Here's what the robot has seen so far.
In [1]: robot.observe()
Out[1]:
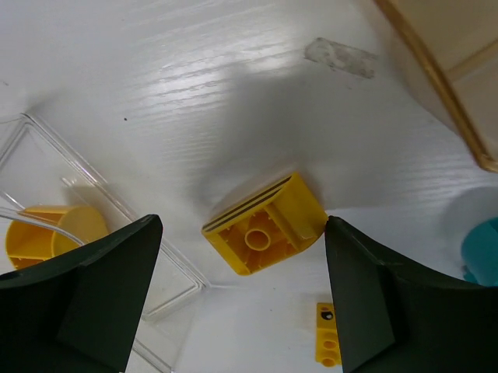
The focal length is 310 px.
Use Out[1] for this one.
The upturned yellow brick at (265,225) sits 1.4 centimeters from the gripper's fingertips.
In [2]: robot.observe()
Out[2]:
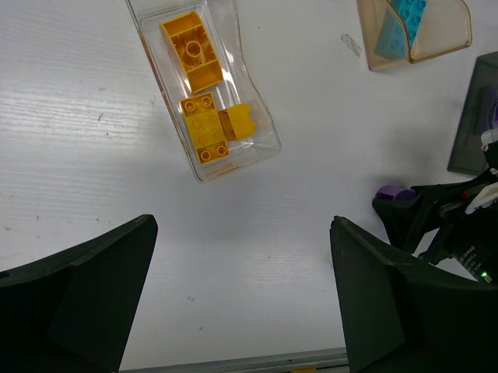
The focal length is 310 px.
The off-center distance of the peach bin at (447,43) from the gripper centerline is 21.8 centimeters right.
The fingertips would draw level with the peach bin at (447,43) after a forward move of 24.9 centimeters.
